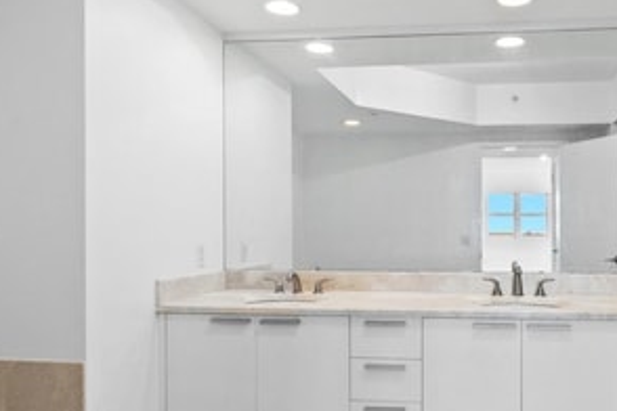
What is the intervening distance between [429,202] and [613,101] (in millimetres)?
999

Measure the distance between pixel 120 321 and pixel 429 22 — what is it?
1868mm

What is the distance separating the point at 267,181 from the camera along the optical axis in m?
3.29

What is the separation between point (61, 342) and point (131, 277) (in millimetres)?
349

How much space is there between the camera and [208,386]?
2.62m

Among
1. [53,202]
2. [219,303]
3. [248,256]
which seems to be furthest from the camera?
[248,256]

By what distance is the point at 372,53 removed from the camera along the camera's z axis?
3171mm

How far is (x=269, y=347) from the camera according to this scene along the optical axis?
2.57 metres

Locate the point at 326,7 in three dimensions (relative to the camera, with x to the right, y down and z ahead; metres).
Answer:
(0.09, -0.86, 2.83)

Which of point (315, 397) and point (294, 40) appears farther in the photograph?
point (294, 40)

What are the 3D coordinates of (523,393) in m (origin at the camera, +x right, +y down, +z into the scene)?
(0.83, 0.72, 2.32)

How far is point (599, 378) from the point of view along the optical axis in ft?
7.42

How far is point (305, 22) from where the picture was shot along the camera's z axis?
305cm

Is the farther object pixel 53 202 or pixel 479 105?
pixel 479 105

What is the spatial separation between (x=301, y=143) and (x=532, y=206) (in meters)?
1.20

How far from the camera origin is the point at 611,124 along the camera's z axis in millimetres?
2904

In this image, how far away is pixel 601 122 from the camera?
291 centimetres

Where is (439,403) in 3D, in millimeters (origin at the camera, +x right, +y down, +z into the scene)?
(518, 778, 2405)

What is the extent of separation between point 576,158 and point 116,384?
2.24 m

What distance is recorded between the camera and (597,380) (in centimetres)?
226

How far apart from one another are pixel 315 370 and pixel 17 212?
1206 mm

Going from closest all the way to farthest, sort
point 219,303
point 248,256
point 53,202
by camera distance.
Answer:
point 53,202 < point 219,303 < point 248,256
